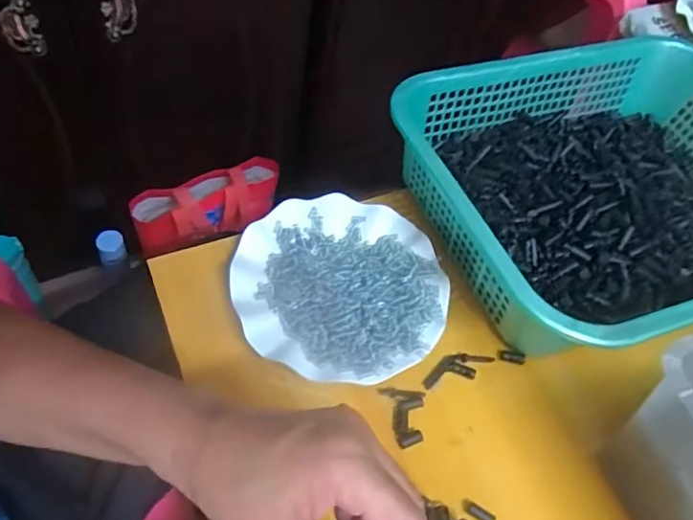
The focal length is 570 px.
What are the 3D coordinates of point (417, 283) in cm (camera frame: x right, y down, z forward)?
(5.9, 1.9, 50.3)

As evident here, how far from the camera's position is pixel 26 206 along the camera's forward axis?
0.92 meters

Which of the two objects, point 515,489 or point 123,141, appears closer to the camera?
point 515,489

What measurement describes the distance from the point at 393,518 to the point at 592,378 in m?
0.29

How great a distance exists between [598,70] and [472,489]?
18.32 inches

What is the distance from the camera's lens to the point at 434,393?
1.541 ft

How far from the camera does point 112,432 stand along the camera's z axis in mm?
295

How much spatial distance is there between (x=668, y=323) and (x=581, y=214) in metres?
0.14

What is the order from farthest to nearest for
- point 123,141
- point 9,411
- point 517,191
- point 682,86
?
1. point 123,141
2. point 682,86
3. point 517,191
4. point 9,411

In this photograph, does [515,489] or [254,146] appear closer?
[515,489]

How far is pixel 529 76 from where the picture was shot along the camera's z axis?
60.1 cm

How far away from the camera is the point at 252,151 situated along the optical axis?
3.127ft

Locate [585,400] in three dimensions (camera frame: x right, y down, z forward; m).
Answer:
(0.189, 0.112, 0.489)

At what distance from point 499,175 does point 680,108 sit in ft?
0.92

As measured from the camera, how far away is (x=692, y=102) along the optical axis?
66.7 centimetres

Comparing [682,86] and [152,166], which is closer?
[682,86]

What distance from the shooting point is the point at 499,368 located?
19.45 inches

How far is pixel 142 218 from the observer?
896mm

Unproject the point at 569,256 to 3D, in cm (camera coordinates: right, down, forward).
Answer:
(18.9, -0.5, 51.4)

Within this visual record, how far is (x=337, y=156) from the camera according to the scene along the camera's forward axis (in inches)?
38.65

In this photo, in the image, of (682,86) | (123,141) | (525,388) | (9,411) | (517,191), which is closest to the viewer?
(9,411)

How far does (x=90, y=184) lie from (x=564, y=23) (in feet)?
2.92

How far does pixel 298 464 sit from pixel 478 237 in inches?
10.97
